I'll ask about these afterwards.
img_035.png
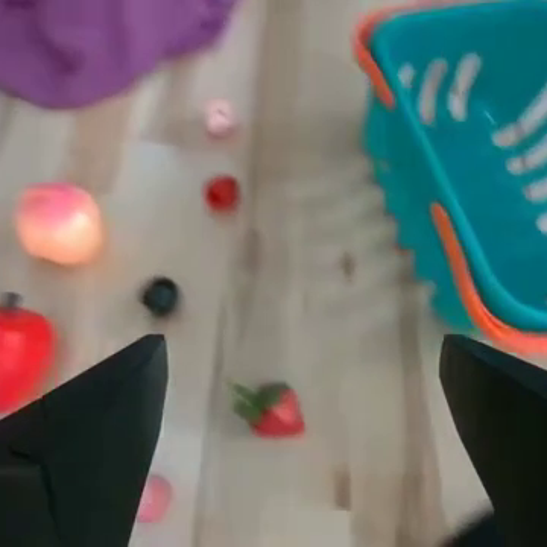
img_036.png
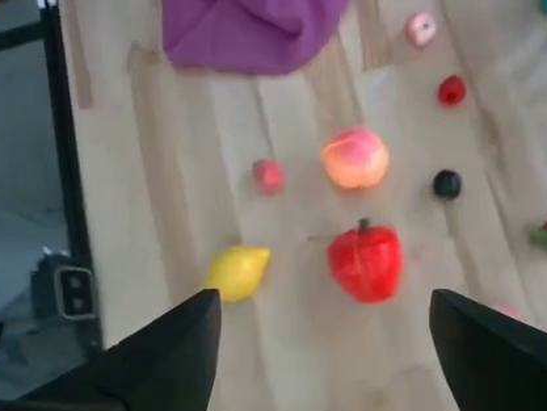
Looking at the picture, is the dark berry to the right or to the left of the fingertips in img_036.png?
right
